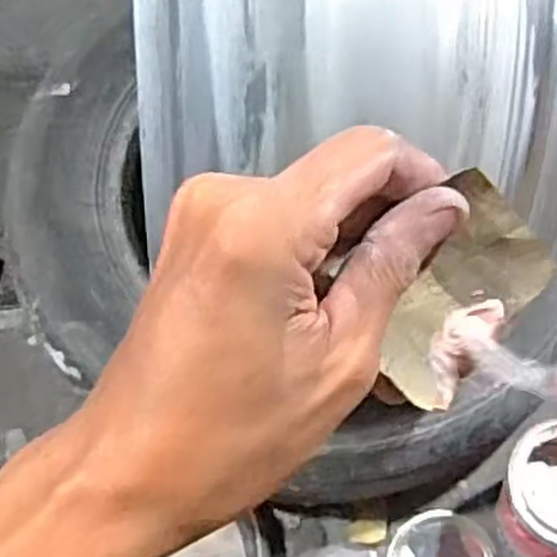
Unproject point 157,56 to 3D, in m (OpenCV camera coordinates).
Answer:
(-0.052, -0.098, 0.371)

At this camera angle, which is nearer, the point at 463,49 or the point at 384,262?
the point at 384,262

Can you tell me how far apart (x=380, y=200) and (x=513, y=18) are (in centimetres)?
19.7

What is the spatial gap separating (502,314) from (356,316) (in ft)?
0.215

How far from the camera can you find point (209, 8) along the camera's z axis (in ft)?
1.244

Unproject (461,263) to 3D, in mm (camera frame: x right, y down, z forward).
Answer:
(61, -5, 264)

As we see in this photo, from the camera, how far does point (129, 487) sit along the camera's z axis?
0.713 ft

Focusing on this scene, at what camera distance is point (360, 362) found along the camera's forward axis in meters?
0.232

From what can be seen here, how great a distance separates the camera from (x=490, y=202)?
0.254 meters

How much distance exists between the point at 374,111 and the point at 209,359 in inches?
9.36

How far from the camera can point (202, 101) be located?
0.393 m

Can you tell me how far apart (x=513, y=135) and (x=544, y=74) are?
0.034 metres

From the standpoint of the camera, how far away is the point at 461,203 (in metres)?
0.248

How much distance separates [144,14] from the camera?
36.3 centimetres

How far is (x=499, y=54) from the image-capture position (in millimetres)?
397

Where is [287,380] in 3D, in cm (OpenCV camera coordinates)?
(0.3, 2.7, 22.2)

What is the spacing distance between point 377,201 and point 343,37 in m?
0.185

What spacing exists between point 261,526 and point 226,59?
18.23 inches

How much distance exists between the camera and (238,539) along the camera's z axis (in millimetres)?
707
